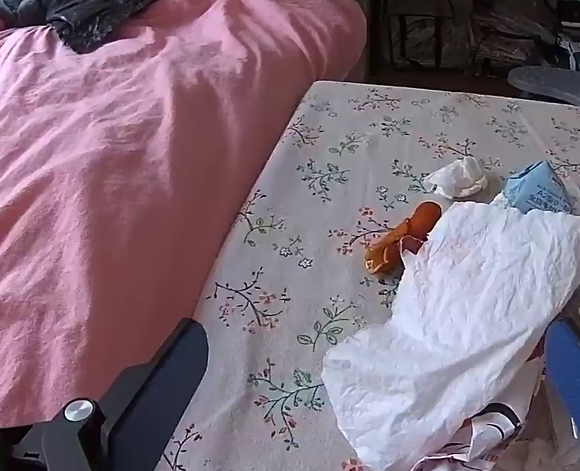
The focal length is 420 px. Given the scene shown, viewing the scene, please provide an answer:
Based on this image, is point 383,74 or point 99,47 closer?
point 99,47

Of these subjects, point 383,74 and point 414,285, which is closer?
point 414,285

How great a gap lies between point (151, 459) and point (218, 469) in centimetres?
13.6

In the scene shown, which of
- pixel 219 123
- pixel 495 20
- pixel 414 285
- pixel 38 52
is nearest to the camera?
pixel 414 285

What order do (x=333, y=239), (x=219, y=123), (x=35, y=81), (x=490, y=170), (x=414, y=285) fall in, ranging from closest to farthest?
(x=414, y=285) → (x=333, y=239) → (x=490, y=170) → (x=219, y=123) → (x=35, y=81)

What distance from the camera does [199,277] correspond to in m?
0.29

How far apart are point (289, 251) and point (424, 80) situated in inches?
50.87

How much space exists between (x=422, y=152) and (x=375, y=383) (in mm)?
254

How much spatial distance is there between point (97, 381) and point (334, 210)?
21.6 centimetres

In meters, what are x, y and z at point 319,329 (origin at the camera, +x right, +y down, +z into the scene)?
(0.017, 0.059, 0.259)

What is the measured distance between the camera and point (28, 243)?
0.847 ft

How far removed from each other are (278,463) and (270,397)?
0.04 m

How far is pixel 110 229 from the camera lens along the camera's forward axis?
27.0 centimetres

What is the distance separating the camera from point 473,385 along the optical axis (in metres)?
0.16

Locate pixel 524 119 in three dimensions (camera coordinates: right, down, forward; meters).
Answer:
(0.258, -0.129, 0.404)

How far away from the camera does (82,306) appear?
0.23 m

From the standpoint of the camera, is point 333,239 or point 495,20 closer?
point 333,239

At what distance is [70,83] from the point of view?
16.68 inches

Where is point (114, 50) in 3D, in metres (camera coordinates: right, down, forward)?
(-0.246, -0.238, 0.492)

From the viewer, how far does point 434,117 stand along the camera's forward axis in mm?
414

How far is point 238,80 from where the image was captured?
1.402ft

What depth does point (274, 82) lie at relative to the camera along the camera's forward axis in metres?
0.45

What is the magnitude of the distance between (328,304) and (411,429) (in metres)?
0.11
